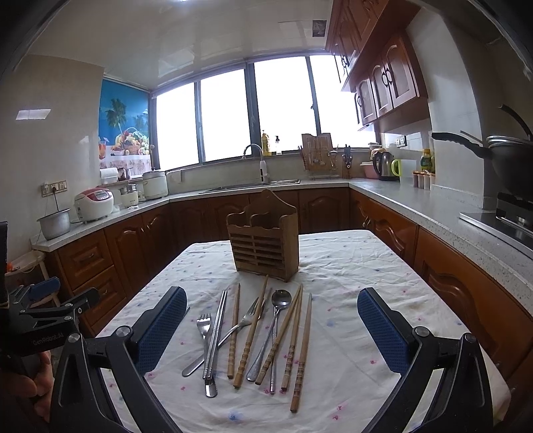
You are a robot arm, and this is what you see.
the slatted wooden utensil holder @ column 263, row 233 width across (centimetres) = 15.9
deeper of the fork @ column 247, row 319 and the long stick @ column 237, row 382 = fork
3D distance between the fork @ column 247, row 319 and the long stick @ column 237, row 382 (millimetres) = 126
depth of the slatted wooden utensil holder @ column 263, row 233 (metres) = 0.419
